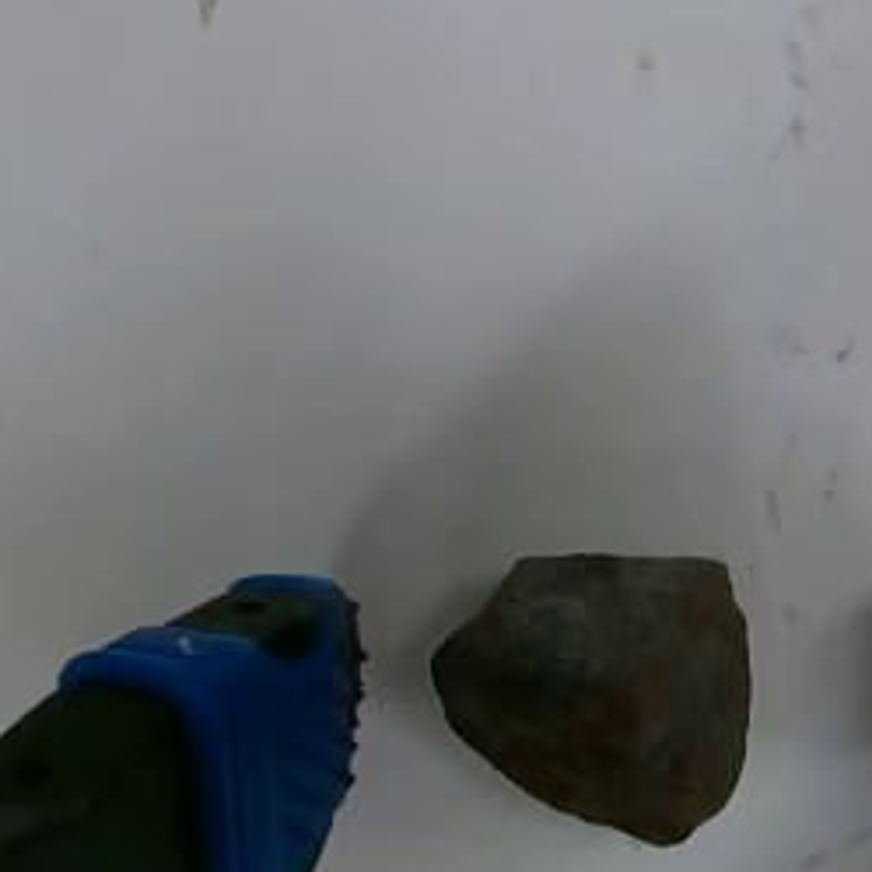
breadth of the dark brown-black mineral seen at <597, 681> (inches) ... 1
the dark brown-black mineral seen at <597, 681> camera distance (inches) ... 4
